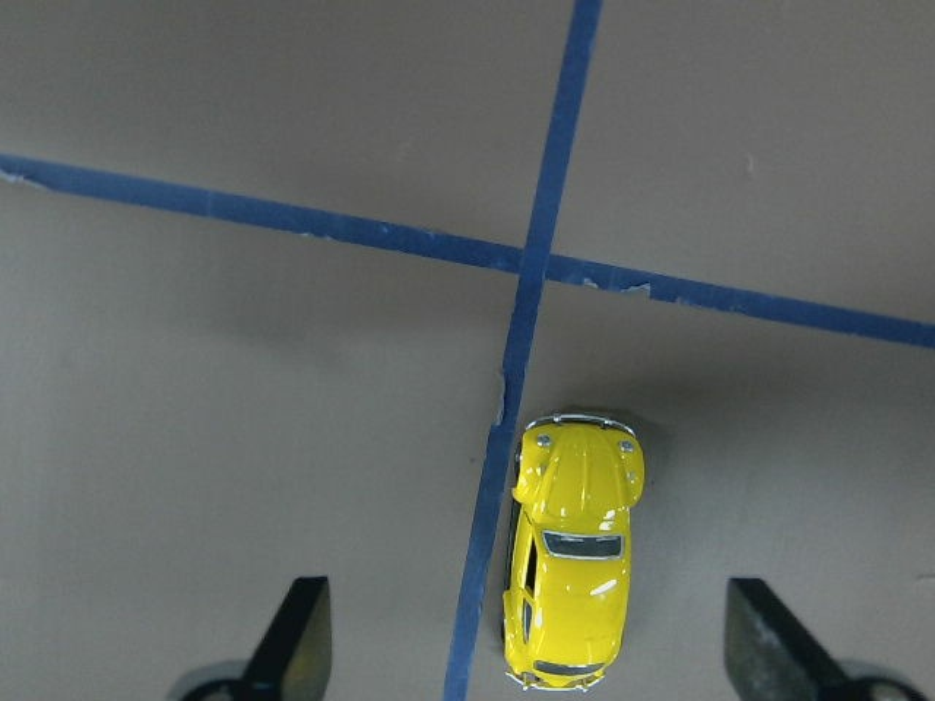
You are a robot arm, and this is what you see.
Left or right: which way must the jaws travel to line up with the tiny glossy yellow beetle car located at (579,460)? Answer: right
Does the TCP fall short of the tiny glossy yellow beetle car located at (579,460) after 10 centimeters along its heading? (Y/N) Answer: N
